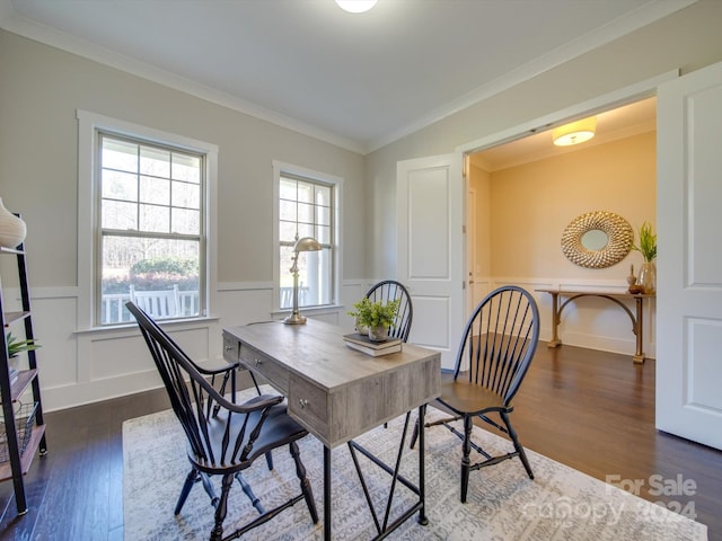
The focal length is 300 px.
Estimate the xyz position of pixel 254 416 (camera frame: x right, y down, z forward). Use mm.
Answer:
(-507, 695, 1430)

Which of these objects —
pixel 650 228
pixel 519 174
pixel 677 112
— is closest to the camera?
pixel 677 112

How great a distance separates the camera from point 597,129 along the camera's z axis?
3.91m

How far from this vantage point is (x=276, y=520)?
4.43 feet

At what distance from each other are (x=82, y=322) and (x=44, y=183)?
3.66 ft

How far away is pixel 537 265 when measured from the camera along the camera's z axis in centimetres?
477

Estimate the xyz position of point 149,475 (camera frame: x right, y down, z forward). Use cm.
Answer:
(-115, 111, 164)

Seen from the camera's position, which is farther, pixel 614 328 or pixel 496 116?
pixel 614 328

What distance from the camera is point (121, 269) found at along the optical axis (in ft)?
8.80

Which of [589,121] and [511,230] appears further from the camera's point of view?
[511,230]

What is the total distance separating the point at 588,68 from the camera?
7.73ft

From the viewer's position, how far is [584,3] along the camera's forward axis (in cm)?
203

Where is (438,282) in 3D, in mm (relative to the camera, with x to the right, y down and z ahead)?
(848, 130, 3299)

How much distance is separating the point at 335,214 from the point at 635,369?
3.96 metres

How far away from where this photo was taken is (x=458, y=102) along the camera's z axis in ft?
10.5

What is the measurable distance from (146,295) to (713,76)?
4.45 m

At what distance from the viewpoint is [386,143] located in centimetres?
412

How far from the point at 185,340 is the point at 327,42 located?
2934 mm

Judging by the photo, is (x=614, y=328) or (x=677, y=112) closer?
(x=677, y=112)

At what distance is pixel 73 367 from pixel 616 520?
3610 millimetres

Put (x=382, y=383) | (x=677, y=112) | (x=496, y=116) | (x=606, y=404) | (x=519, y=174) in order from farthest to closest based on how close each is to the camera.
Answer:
(x=519, y=174)
(x=496, y=116)
(x=606, y=404)
(x=677, y=112)
(x=382, y=383)

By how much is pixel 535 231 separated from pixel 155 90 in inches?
204

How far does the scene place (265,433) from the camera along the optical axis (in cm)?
126
